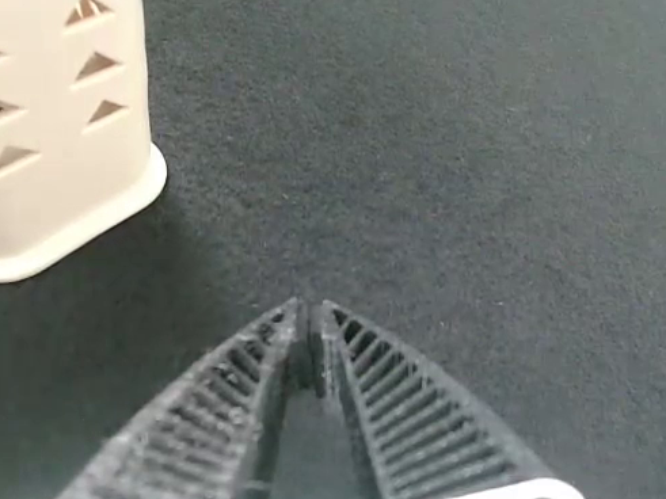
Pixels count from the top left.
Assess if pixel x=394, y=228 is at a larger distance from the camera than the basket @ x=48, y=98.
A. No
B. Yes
B
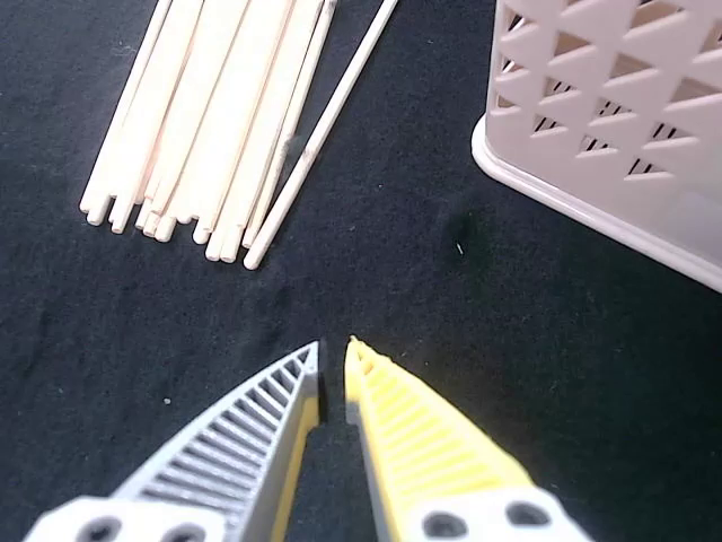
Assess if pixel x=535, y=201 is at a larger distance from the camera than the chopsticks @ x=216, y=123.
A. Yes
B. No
B
